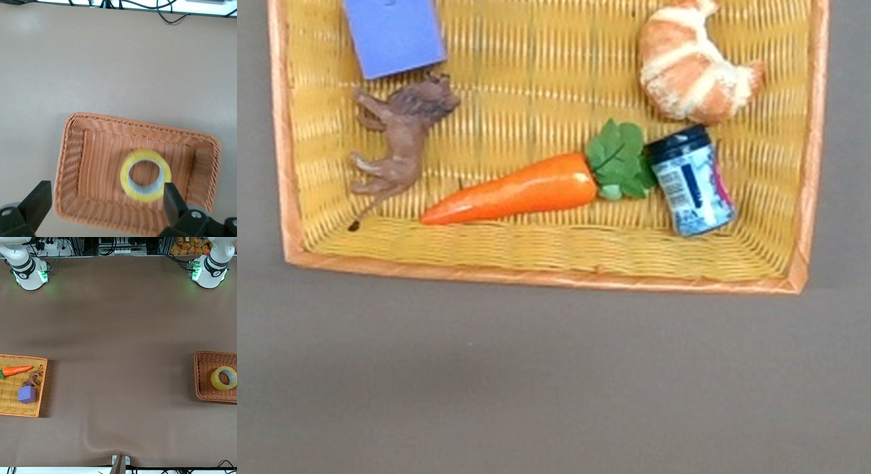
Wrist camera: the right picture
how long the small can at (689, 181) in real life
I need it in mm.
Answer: Best guess, 78mm.
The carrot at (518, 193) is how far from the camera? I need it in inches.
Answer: Close to 23.0in.
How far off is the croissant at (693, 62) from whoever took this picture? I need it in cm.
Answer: 54.7cm.
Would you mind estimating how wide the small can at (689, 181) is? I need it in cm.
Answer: It's about 4.3cm across.
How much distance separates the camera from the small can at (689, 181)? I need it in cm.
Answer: Depth: 56.1cm.
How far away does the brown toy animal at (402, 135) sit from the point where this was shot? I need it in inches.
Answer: The depth is 22.8in.
